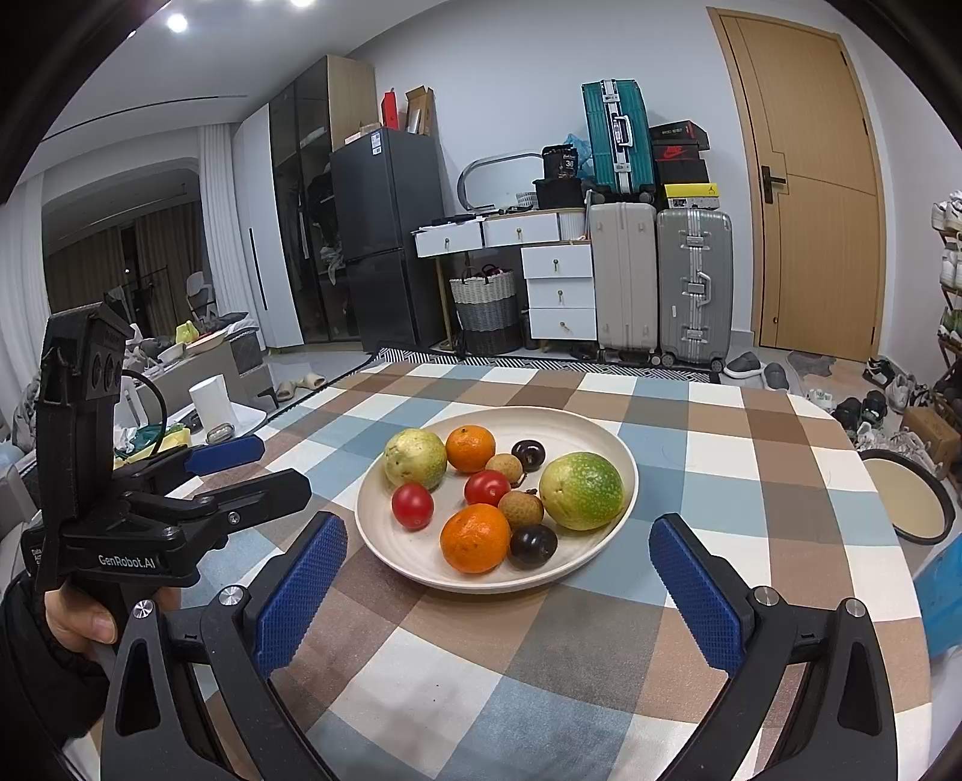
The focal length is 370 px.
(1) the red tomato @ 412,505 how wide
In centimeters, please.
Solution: ~3.1 cm
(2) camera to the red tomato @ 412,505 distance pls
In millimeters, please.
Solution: ~234 mm
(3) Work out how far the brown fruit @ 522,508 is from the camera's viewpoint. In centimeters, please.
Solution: ~21.8 cm
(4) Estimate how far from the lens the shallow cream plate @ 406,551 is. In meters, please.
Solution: ~0.223 m
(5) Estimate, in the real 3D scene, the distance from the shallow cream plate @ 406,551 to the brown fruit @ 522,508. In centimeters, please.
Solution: ~8.2 cm
